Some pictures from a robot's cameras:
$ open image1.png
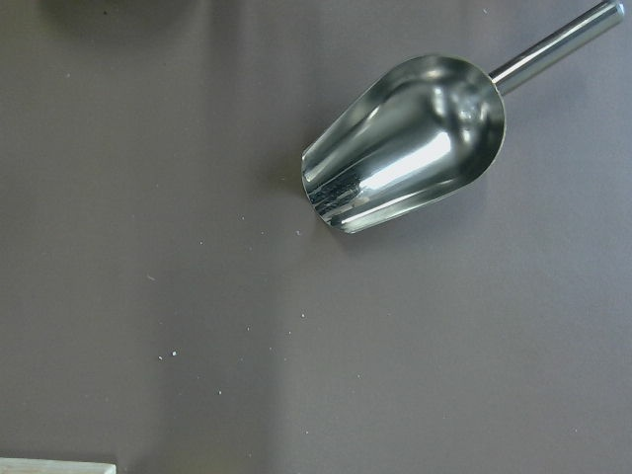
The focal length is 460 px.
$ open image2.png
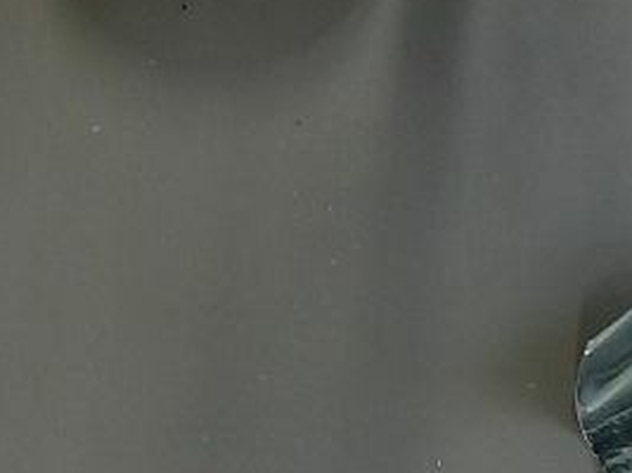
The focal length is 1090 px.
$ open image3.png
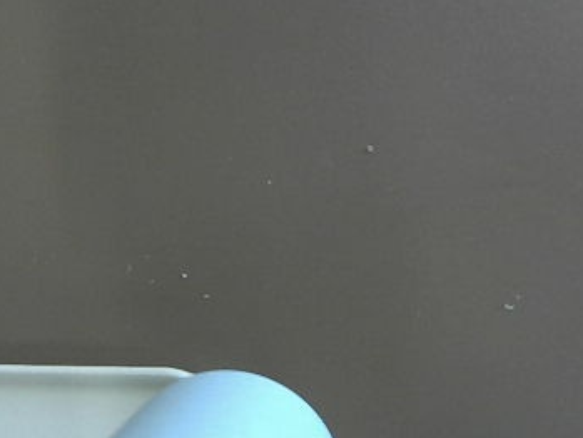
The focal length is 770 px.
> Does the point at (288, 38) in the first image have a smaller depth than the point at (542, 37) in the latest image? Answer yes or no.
no
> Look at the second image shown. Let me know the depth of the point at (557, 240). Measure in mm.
396 millimetres
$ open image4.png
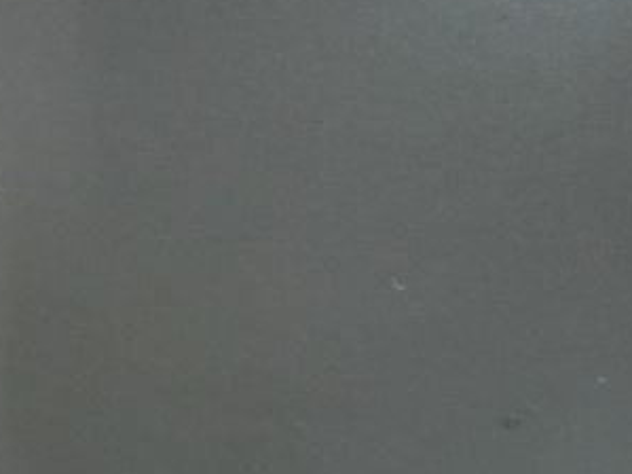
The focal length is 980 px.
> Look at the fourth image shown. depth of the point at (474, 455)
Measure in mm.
244 millimetres
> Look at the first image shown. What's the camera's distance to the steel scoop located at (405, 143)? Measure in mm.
320 millimetres
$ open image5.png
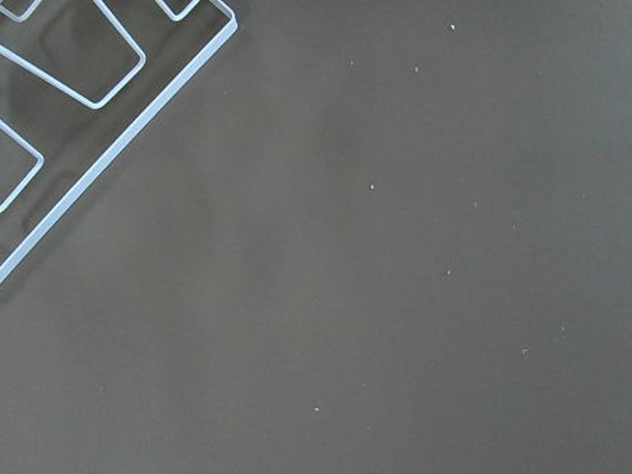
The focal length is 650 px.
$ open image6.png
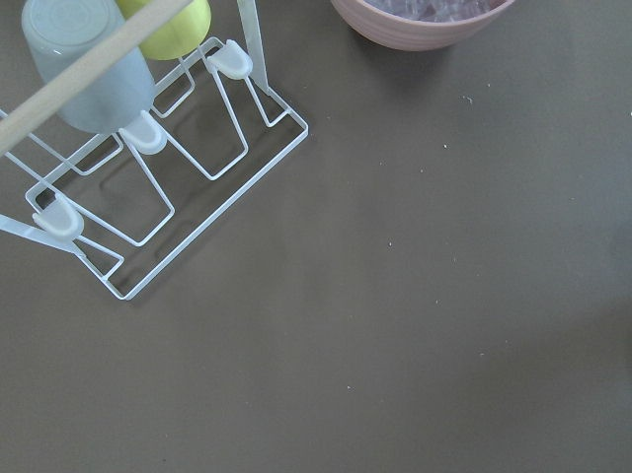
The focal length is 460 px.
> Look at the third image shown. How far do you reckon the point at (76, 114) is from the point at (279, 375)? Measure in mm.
145 millimetres
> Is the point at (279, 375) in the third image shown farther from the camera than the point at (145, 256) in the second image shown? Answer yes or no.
no
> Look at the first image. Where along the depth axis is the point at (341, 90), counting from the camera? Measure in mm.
354 millimetres
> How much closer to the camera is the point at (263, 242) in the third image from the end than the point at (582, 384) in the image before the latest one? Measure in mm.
120 millimetres
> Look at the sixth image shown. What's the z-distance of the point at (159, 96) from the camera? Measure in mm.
433 millimetres
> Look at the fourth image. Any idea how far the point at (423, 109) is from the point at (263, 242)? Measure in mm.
54 millimetres
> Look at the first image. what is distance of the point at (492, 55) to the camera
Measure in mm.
350 millimetres
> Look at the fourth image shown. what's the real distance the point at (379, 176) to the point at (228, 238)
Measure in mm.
42 millimetres
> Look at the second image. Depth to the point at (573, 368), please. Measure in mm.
387 millimetres
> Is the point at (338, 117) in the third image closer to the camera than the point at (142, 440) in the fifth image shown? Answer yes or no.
yes
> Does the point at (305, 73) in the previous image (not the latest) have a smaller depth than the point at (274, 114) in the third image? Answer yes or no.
no
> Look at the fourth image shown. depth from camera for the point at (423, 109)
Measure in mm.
257 millimetres
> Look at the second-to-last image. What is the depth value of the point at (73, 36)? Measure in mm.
394 millimetres
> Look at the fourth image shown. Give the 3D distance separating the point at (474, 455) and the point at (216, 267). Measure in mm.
82 millimetres
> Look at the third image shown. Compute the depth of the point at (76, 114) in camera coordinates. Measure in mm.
342 millimetres
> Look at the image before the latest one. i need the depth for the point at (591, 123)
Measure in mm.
390 millimetres
